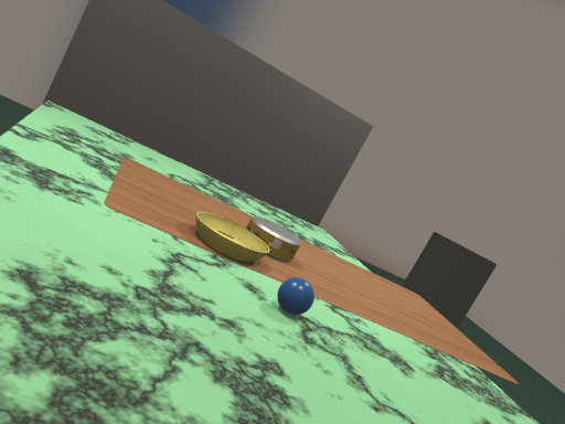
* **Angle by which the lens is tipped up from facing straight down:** 82°
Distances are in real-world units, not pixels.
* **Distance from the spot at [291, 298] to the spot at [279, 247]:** 21 centimeters
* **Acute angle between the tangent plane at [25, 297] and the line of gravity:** 90°
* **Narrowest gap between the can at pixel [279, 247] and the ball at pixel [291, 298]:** 17 centimeters
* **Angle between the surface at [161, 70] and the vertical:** 0°
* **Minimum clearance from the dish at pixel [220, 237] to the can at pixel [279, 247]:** 2 centimeters
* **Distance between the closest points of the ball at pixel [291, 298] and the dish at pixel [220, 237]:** 8 centimeters
